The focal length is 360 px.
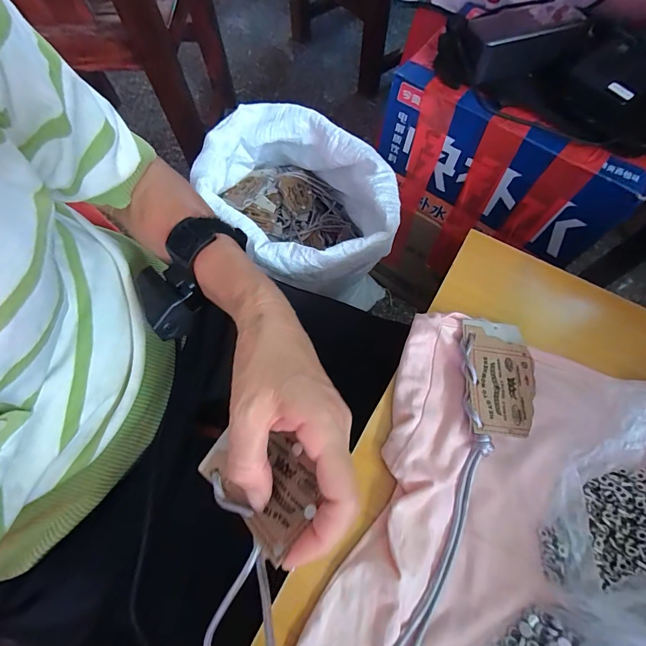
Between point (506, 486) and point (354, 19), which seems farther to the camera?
point (354, 19)

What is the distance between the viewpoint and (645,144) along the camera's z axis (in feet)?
1.183

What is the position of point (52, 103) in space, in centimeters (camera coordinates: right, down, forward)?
(-14.5, -11.9, 18.7)

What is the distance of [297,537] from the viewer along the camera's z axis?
0.187 metres

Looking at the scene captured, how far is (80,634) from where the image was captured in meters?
0.303

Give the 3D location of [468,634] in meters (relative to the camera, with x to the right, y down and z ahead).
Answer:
(0.088, 0.185, 0.225)

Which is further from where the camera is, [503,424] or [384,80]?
[384,80]

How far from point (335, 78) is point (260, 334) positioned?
1296mm

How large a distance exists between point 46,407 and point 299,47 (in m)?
1.405

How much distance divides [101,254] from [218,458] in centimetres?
21.8

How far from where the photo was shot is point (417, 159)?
51.9 centimetres

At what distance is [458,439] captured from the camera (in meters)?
0.262

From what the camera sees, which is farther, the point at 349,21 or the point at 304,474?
the point at 349,21

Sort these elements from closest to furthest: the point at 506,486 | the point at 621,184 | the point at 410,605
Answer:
the point at 410,605 < the point at 506,486 < the point at 621,184

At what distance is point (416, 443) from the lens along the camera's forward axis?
0.843 ft

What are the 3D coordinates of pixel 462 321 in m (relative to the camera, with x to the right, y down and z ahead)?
(0.112, -0.003, 0.283)

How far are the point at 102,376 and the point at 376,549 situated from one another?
23.9 cm

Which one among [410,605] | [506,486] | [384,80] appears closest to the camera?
[410,605]

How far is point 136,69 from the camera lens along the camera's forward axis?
24.25 inches

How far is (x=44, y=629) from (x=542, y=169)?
2.171 feet

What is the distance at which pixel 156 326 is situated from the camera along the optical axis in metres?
0.263

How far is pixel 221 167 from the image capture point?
1.721 ft

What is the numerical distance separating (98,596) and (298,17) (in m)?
1.598
